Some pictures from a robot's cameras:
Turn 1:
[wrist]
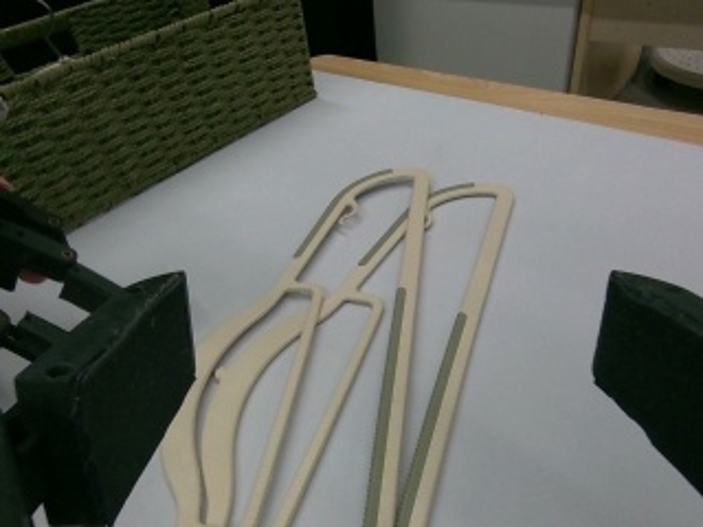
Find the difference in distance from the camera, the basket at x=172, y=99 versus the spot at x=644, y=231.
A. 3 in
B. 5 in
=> B
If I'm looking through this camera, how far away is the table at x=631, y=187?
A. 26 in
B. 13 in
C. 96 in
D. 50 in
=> B
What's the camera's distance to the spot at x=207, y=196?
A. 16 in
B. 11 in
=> A
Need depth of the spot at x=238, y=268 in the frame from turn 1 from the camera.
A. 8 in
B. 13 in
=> B
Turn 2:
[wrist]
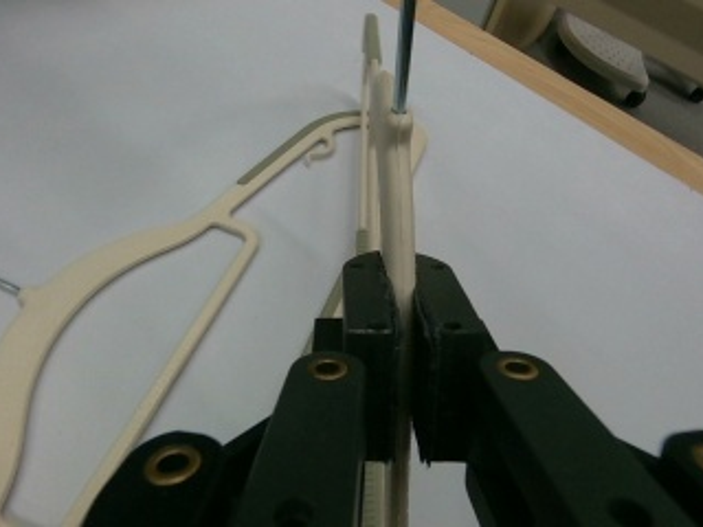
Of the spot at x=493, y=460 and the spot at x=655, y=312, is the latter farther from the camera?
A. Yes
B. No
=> A
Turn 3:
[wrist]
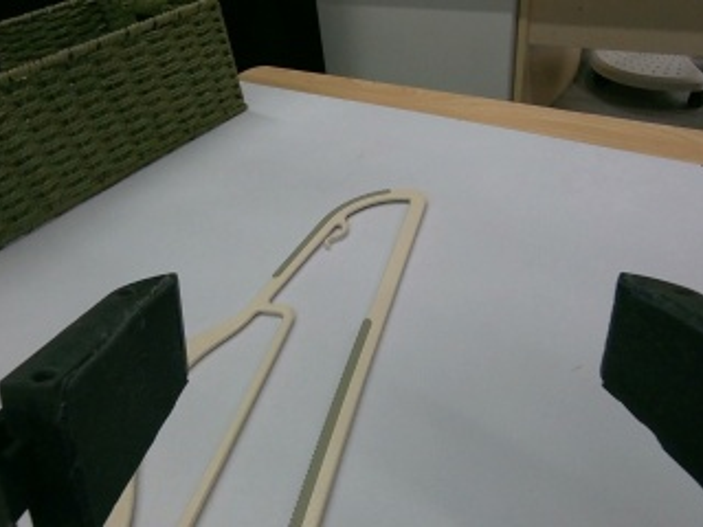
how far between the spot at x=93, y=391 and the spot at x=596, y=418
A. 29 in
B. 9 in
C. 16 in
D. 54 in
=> B
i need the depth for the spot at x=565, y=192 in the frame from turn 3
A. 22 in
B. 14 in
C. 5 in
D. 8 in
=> B
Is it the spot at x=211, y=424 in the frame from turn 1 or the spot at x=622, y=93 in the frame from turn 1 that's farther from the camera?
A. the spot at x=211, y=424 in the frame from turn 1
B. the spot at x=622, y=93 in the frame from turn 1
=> B
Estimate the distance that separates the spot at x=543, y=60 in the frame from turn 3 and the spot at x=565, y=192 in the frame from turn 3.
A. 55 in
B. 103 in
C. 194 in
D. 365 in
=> A
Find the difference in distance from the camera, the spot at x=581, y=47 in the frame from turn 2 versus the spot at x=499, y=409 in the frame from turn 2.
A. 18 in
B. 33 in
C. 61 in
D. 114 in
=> C
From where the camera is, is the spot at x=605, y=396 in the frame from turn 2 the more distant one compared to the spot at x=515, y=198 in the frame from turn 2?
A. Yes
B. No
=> B
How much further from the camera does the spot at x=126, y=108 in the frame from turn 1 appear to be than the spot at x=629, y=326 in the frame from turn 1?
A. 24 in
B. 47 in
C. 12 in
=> C
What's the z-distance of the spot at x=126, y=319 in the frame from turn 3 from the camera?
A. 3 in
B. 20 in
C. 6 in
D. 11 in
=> A
